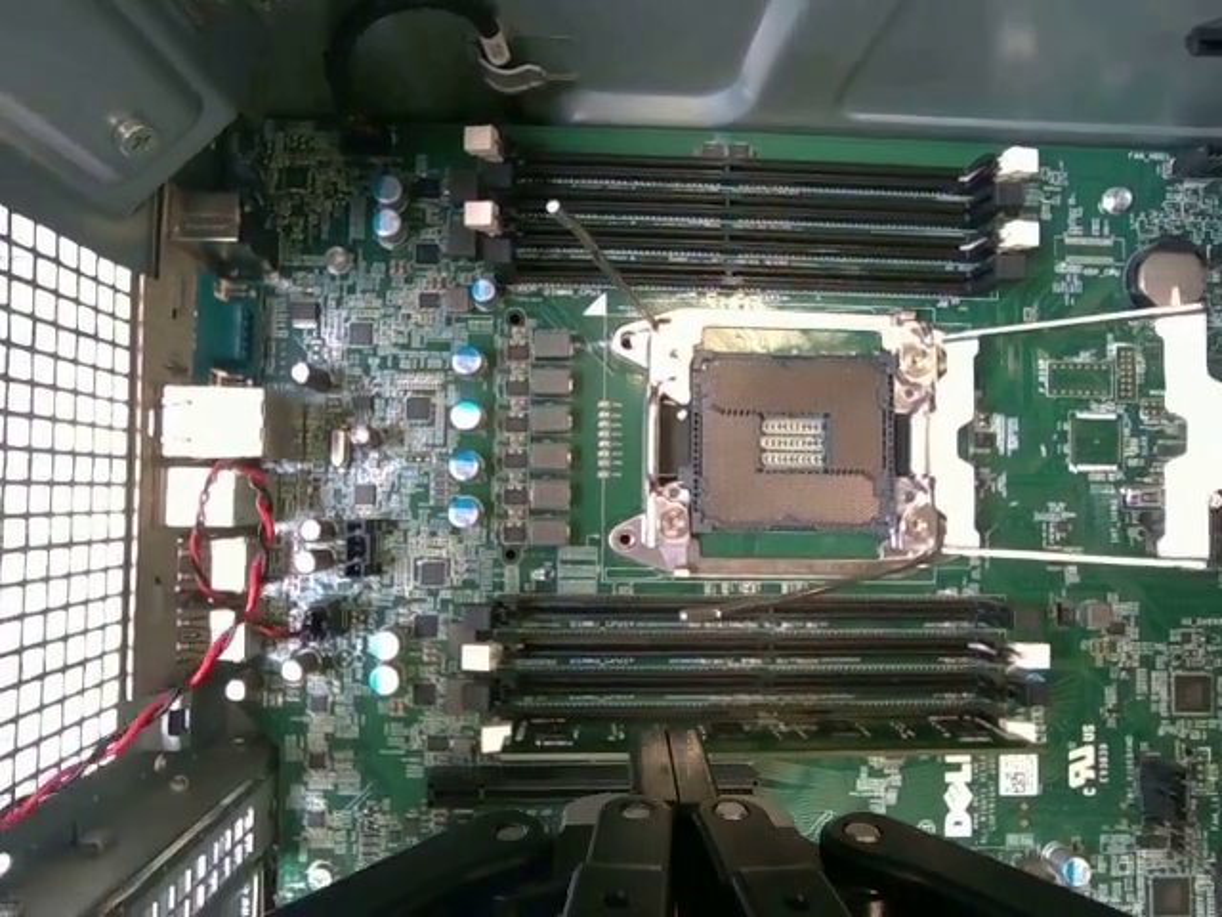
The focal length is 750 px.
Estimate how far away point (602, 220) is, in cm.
21.6
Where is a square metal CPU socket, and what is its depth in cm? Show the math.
Pixel: (791, 430)
Edge pixels: (692, 442), (892, 442)
Span in pixels = 892 - 692 = 200 px
Physical span ~ 5.9 cm
Depth = focal length * physical span / span in pixels = 750 * 5.9 / 200 = 22.1 cm
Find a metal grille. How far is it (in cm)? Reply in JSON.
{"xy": [65, 300], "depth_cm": 15.0}
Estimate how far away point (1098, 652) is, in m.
0.219
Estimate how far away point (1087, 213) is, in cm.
22.5
